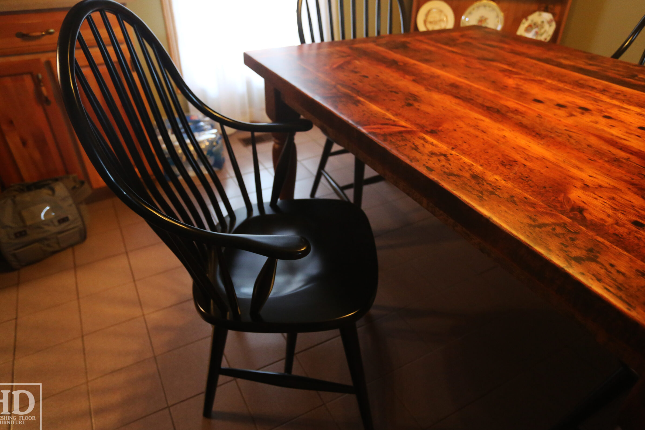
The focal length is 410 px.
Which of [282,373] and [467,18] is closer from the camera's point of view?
[282,373]

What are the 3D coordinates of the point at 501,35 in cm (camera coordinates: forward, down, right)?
(159, -70, 70)

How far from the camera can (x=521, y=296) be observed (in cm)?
157

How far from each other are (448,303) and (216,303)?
3.29 ft

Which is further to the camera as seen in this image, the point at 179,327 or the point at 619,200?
the point at 179,327

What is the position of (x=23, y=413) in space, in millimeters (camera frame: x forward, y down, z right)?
(1181, 571, -859)

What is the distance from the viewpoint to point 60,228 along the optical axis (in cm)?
171

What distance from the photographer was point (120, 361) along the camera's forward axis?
1325mm

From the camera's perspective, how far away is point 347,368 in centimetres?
131

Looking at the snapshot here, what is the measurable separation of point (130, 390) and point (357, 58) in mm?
1234

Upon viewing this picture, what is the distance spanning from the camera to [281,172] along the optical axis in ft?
3.79

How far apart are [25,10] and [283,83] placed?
119 centimetres

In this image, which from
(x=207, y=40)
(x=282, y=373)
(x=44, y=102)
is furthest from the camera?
(x=207, y=40)

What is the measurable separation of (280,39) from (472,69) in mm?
1800

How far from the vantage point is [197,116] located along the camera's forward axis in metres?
2.55

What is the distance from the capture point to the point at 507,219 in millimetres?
598

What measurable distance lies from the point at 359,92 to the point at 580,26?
2.48m

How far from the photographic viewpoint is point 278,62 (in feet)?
4.15

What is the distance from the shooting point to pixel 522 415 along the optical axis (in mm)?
1180

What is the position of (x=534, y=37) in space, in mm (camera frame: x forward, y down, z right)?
(2664, -1154, 1376)

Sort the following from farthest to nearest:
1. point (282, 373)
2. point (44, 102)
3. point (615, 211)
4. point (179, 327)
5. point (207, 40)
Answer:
1. point (207, 40)
2. point (44, 102)
3. point (179, 327)
4. point (282, 373)
5. point (615, 211)

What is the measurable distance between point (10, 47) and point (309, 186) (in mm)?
1392
